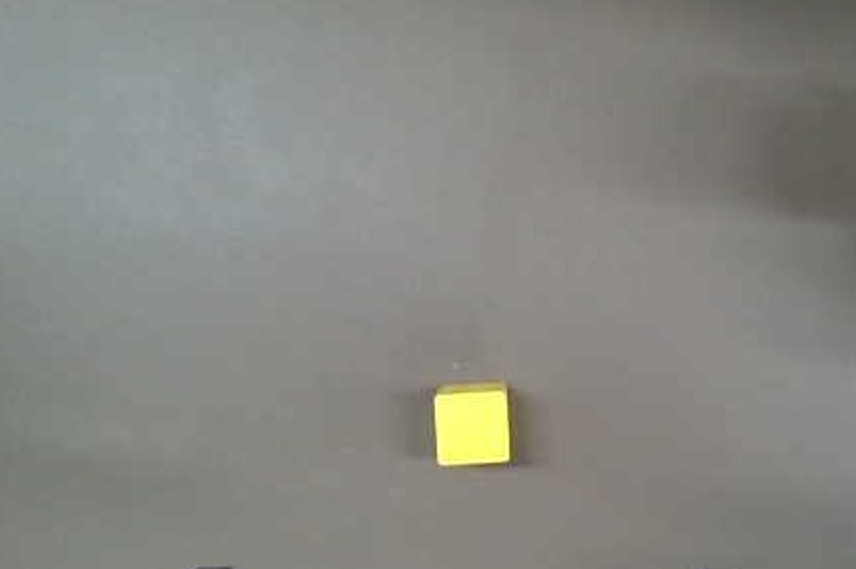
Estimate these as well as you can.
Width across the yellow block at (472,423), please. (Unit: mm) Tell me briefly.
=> Width-wise, the yellow block at (472,423) comes in at 53 millimetres.
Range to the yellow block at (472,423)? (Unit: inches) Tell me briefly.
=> From where the picture was taken, the yellow block at (472,423) is about 20.7 inches away.
